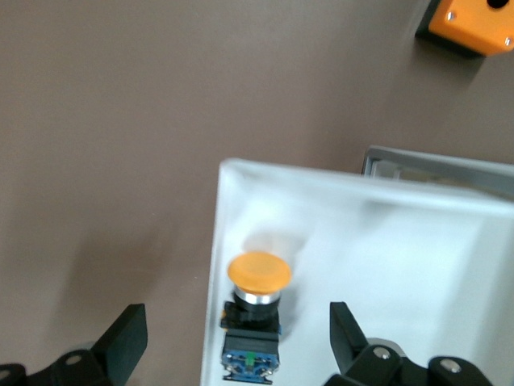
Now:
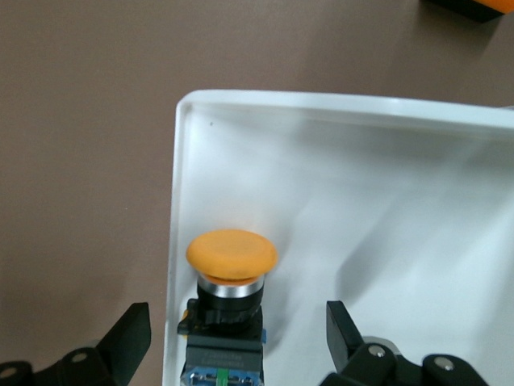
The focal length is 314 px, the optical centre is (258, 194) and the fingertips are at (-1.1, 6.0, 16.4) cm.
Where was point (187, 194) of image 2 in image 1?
[227, 226]
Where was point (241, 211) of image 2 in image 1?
[264, 238]
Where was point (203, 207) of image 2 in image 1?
[238, 234]
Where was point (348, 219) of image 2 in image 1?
[344, 245]
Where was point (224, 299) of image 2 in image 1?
[253, 305]
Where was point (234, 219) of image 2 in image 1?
[259, 244]
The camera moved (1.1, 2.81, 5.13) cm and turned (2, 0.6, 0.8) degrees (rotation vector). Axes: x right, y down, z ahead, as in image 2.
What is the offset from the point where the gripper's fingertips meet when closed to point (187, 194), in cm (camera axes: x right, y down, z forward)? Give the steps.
Match in image 1: (227, 226)
Lens distortion: small
With the camera's turn undone = (227, 226) rotated by (-2, -0.6, -0.8) degrees = (224, 238)
Disparity in y = 238 − 194 = 44 px
Pixels from centre = 238 − 194 = 44 px
Depth = (focal length × move down − pixels from centre × move ahead) ÷ disparity = (314 × 2.81 − 44 × 5.13) ÷ 44 = (882.34 − 225.72) ÷ 44 = 656.62 ÷ 44 = 14.9 cm
Right of the camera = (x − centre x) × depth ÷ focal length = (187 − 258) × 14.9 ÷ 314 = -3.4 cm
Down from the camera = (y − centre y) × depth ÷ focal length = (194 − 194) × 14.9 ÷ 314 = 0.0 cm
From the fingertips = (right, down, depth) − fingertips = (-3.4, 0.0, 14.9) − (-1.1, 6.0, 16.4) = (-2.3, -6.0, -1.5) cm
Between the fingers? no
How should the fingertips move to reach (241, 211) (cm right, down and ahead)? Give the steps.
Match in image 1: (264, 238)
Lens distortion: small
With the camera's turn undone = (264, 238) rotated by (-2, -0.6, -0.8) degrees = (261, 249)
Disparity in y = 249 − 211 = 38 px
Pixels from centre = 249 − 194 = 55 px
Depth = (focal length × move down − pixels from centre × move ahead) ÷ disparity = (314 × 2.81 − 55 × 5.13) ÷ 38 = (882.34 − 282.15) ÷ 38 = 600.19 ÷ 38 = 15.8 cm
Right of the camera = (x − centre x) × depth ÷ focal length = (241 − 258) × 15.8 ÷ 314 = -0.9 cm
Down from the camera = (y − centre y) × depth ÷ focal length = (211 − 194) × 15.8 ÷ 314 = 0.9 cm
From the fingertips = (right, down, depth) − fingertips = (-0.9, 0.9, 15.8) − (-1.1, 6.0, 16.4) = (0.2, -5.1, -0.6) cm
Between the fingers? no
